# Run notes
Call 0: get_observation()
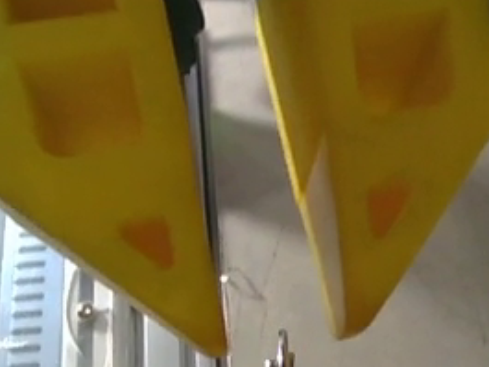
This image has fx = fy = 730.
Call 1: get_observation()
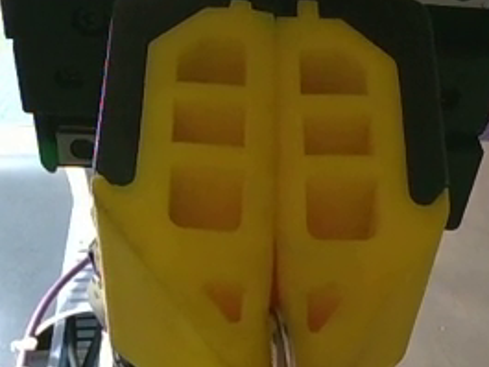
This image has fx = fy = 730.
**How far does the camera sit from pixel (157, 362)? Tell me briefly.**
Looks like 0.104 m.

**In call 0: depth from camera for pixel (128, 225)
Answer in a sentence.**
It's roughly 0.076 m from the lens.

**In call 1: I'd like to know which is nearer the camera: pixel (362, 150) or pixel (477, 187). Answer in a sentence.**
The closer one is pixel (362, 150).

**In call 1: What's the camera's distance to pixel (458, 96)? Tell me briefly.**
Depth: 0.154 m.

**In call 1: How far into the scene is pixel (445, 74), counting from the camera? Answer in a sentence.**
Its depth is about 0.151 m.

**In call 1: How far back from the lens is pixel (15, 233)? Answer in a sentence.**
It's about 0.641 m away.

